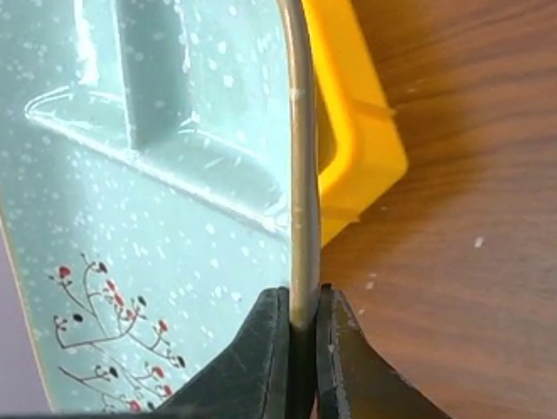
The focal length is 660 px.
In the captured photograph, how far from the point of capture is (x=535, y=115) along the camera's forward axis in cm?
34.5

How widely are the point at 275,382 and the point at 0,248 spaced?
0.96m

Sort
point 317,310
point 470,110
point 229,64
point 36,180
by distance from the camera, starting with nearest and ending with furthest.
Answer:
point 317,310 → point 229,64 → point 36,180 → point 470,110

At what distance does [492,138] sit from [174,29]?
0.833 feet

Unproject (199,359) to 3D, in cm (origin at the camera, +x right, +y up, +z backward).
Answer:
(-2.3, -4.4, -19.5)

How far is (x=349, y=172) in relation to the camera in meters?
0.38

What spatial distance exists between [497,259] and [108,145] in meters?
0.24

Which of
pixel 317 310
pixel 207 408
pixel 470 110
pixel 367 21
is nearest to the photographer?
pixel 207 408

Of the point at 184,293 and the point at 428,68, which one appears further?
the point at 428,68

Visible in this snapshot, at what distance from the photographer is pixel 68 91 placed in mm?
191

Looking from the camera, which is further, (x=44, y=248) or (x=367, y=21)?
(x=367, y=21)

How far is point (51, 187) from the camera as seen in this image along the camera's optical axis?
0.21 metres

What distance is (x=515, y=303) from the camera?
34.0 cm

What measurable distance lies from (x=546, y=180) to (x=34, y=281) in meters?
0.25

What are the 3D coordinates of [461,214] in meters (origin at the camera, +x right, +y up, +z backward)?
(0.106, -0.003, -0.379)

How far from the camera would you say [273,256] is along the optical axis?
0.16 meters

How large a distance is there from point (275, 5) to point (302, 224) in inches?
1.67

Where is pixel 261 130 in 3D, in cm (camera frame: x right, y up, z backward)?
(-0.4, 1.8, -15.3)

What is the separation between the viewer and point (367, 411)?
7.7cm

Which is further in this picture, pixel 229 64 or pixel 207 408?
pixel 229 64

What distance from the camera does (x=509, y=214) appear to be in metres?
0.35

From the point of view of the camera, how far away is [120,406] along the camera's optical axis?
22.2 centimetres

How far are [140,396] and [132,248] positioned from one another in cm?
5.2
